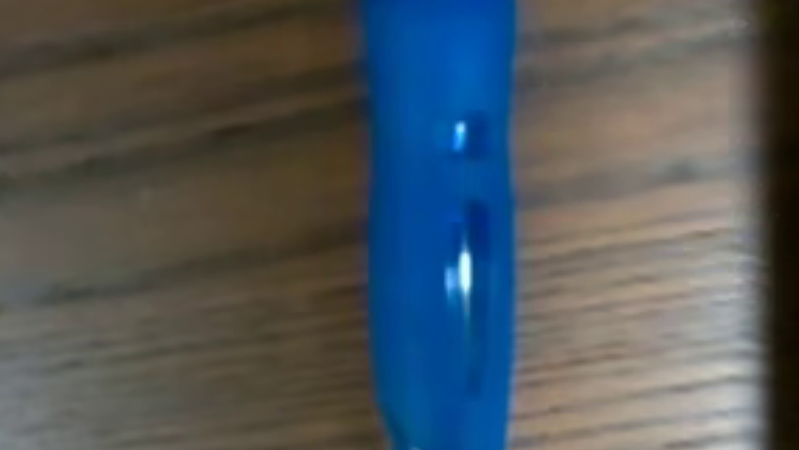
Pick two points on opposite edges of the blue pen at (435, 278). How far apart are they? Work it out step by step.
Real size ≈ 1.2 cm
Edges: (369, 278), (513, 278)
Size in the image = 513 - 369 = 144 px
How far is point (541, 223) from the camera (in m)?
0.080
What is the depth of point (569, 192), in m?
0.079
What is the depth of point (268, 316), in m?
0.084
